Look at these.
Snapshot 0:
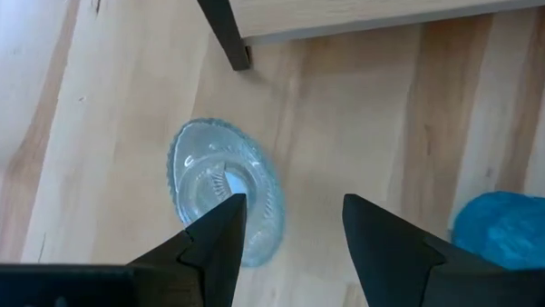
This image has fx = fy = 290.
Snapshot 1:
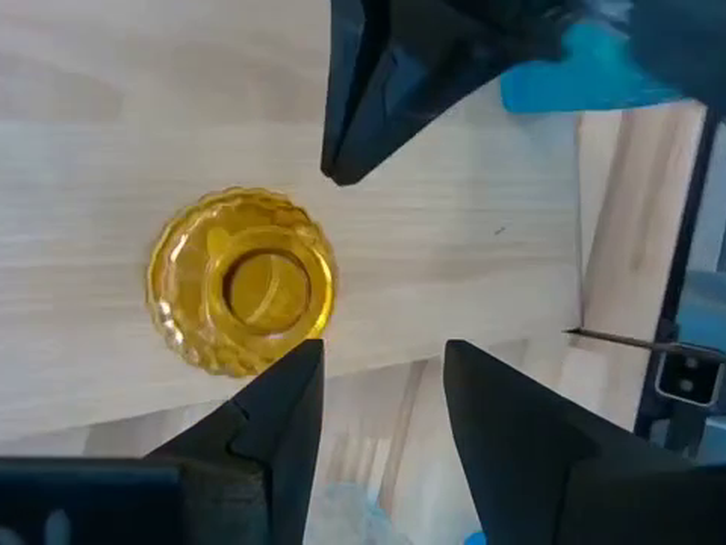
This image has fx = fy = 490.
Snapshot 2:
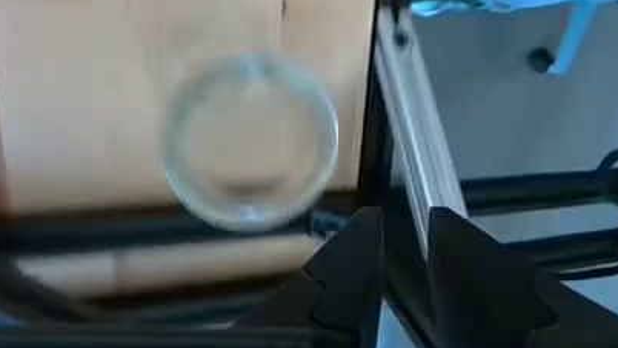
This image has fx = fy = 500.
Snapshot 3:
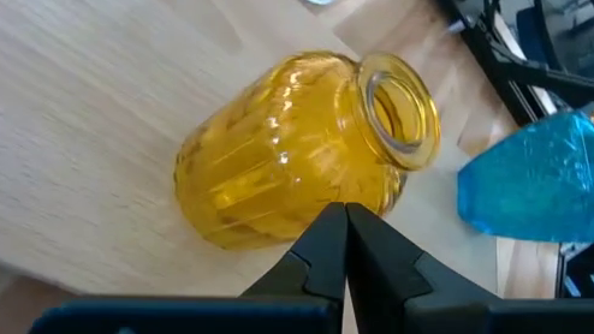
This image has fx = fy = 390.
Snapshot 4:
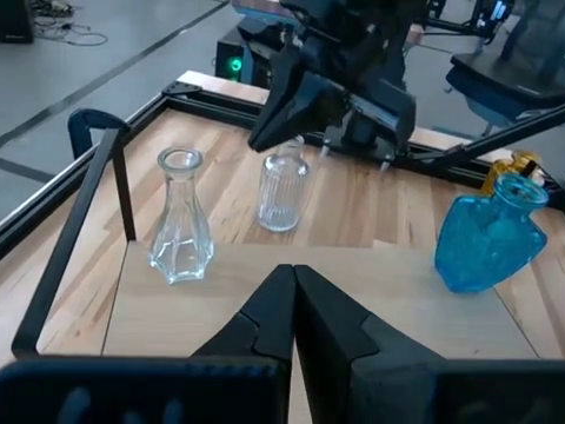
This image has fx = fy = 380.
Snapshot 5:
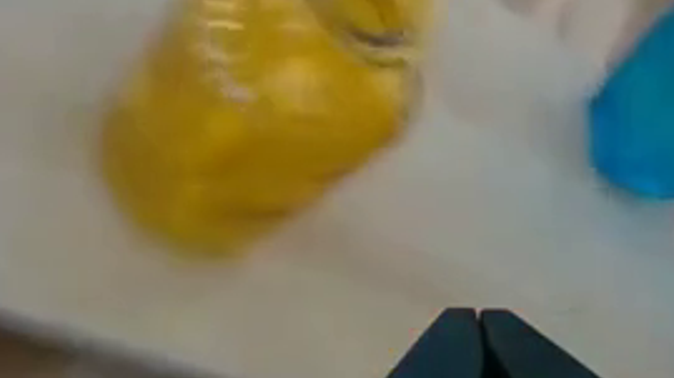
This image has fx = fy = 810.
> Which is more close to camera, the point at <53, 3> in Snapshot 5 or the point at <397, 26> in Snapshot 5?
point at <397, 26> in Snapshot 5
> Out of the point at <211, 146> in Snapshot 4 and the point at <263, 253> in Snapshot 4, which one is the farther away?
point at <211, 146> in Snapshot 4
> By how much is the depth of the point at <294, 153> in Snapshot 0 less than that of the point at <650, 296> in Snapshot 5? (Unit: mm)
150
